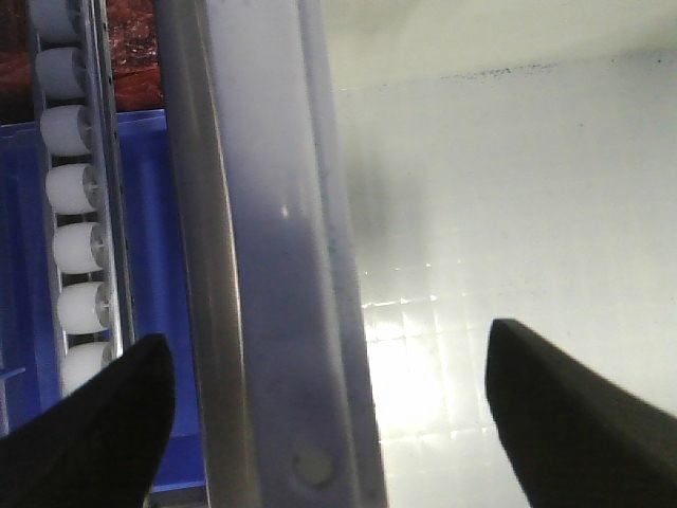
Depth to the spot at pixel (293, 125), please.
A. 10.2 cm
B. 14.9 cm
A
From where this photo was taken, how far away is the spot at pixel (250, 441)?
A. 5.2 cm
B. 2.9 cm
C. 9.4 cm
D. 1.6 cm
C
Estimate how far the spot at pixel (646, 406) lies from the spot at pixel (469, 79) in the physical scene.
A. 24.9 cm
B. 15.9 cm
C. 39.0 cm
D. 61.0 cm
A
What is the Euclidean distance between the spot at pixel (120, 483) and the spot at pixel (366, 240)?
A. 12.4 cm
B. 21.3 cm
B
What's the straight distance from the spot at pixel (250, 441) over to the spot at pixel (84, 148)?
A. 81.2 cm
B. 47.4 cm
C. 27.7 cm
C
How far is the spot at pixel (84, 148) from me, looking through this camera?
A. 32.0 cm
B. 18.8 cm
A
How much more remote from the camera is the spot at pixel (366, 240) than the spot at pixel (646, 406)?
A. 21.0 cm
B. 4.6 cm
C. 9.9 cm
D. 2.2 cm
A
How far is the spot at pixel (120, 483) from where the picture was taken?
A. 4.6 cm
B. 9.0 cm
C. 1.2 cm
D. 2.4 cm
B
